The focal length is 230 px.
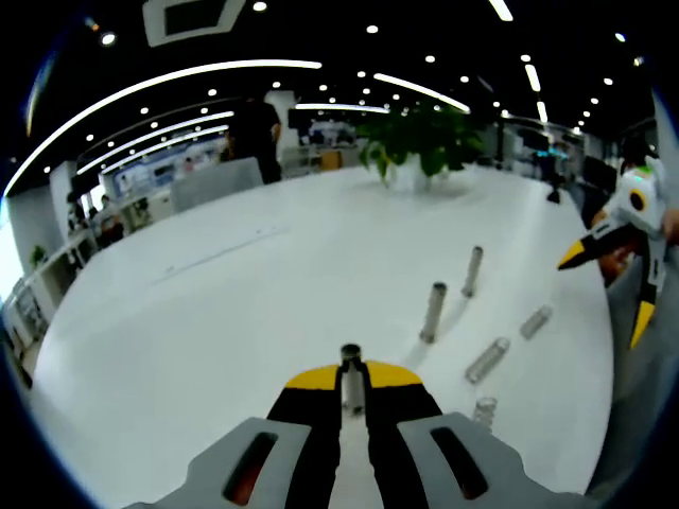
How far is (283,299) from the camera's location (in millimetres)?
247

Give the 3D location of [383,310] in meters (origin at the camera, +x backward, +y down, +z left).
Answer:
(-0.222, 0.051, -0.038)

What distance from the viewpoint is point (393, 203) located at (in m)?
0.551

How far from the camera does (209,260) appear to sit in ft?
1.136

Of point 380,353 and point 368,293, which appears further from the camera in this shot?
point 368,293

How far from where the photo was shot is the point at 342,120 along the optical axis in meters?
4.971

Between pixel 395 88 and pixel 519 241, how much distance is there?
600.4cm

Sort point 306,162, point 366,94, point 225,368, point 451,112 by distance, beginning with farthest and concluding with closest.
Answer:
point 366,94 → point 306,162 → point 451,112 → point 225,368

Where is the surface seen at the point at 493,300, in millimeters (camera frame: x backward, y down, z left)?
(-212, 47, -167)

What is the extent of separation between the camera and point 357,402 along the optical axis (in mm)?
124

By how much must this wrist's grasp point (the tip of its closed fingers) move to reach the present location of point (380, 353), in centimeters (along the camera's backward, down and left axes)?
(-6.0, 2.0, -2.5)

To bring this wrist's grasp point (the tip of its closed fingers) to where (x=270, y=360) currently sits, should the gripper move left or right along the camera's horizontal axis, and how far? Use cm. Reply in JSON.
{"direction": "left", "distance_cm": 6.9}

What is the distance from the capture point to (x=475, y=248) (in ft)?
0.663

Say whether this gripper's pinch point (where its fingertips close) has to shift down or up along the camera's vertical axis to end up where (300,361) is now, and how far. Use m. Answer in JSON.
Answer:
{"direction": "down", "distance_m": 0.027}

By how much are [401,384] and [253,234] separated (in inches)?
16.36

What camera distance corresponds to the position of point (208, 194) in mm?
808

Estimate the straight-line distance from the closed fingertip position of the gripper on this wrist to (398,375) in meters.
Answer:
0.034

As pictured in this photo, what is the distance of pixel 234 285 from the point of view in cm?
27.5

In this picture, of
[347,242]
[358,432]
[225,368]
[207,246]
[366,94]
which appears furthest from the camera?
[366,94]

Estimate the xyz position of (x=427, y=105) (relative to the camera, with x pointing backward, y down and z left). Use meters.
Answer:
(-0.475, -0.415, -0.218)

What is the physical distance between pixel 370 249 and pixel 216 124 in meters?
5.854

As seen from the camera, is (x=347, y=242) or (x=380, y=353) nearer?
(x=380, y=353)

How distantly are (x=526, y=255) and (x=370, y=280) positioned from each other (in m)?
0.274

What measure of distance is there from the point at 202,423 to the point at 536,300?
36.0 cm

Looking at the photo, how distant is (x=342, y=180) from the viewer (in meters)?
0.871

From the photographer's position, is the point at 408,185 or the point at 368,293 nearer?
the point at 368,293

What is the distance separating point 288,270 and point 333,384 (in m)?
0.231
